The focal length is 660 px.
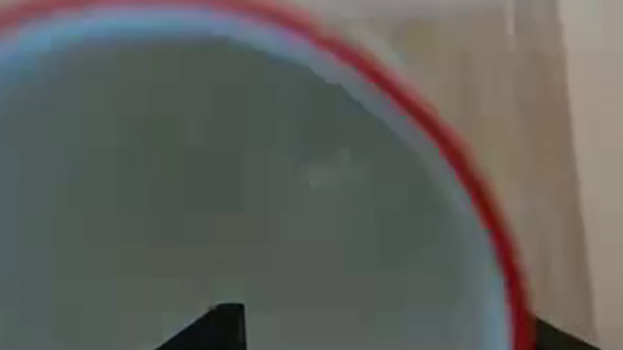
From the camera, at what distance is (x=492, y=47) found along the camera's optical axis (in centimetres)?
16.0

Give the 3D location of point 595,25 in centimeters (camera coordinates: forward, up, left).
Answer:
(15.6, 3.5, -6.6)

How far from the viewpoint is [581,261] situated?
0.171m

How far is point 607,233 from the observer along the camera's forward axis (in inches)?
6.62

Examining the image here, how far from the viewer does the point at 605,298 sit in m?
0.173

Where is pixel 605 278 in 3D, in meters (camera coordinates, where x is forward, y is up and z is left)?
(0.171, -0.027, -0.077)

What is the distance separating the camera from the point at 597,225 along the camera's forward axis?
16.8 cm

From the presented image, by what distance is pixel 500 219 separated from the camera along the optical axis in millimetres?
170

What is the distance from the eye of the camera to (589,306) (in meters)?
0.174

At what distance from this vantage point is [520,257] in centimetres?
17.2

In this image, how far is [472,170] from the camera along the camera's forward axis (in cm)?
16.7

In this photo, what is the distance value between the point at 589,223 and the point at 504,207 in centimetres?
2.2

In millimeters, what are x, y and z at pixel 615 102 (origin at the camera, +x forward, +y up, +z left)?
(160, 17, -73)
